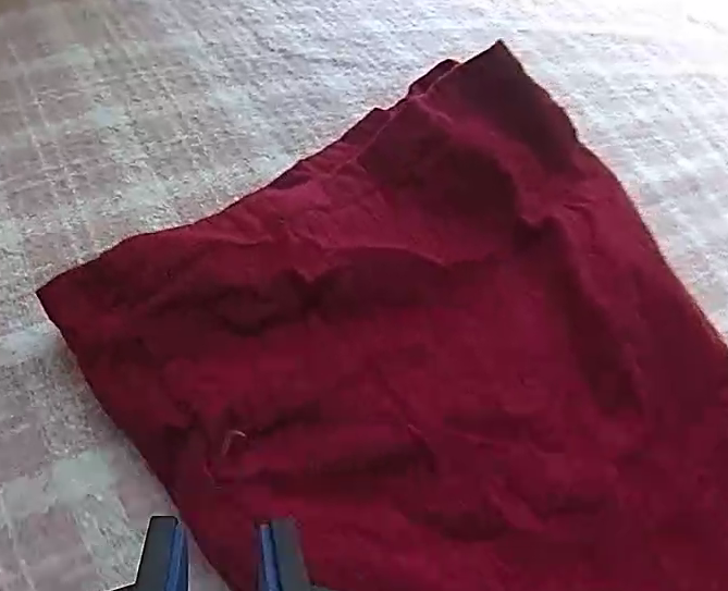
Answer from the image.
estimated depth of the point at (29,506) = 15 cm
3D dist the point at (188,68) to the point at (325,100) = 6 cm
real distance the point at (491,273) to the point at (76,218) = 14 cm
